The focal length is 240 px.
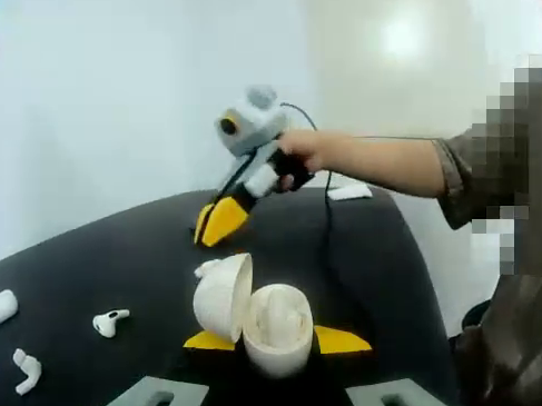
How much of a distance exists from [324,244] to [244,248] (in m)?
0.092

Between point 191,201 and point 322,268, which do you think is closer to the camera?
point 322,268

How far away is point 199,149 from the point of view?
85.0 cm

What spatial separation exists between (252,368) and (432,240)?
30.03 inches

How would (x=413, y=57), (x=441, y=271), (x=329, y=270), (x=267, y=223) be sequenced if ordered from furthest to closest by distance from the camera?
1. (x=441, y=271)
2. (x=413, y=57)
3. (x=267, y=223)
4. (x=329, y=270)

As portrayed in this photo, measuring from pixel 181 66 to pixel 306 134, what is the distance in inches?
30.16

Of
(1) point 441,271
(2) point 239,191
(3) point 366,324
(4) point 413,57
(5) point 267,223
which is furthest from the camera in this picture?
(1) point 441,271

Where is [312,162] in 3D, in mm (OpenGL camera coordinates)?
(52, 51, -295)

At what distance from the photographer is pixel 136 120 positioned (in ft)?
2.067

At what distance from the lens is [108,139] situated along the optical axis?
0.546 meters

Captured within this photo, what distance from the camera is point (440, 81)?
0.518 m

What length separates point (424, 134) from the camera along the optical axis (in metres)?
0.586

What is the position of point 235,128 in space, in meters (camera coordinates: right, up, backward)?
(-0.042, 0.087, -0.263)

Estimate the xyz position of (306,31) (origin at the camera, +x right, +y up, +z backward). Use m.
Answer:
(0.110, 0.565, -0.617)

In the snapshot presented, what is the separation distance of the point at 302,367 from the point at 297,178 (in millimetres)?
246

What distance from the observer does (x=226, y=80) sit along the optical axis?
75.1 centimetres

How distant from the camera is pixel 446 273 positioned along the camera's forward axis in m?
0.620

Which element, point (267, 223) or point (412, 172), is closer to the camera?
point (412, 172)

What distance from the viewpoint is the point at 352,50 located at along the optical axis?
592 millimetres

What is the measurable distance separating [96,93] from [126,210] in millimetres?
364

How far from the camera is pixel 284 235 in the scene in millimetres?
305

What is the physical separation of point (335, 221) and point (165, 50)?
0.845m

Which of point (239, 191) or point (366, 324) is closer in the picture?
point (366, 324)
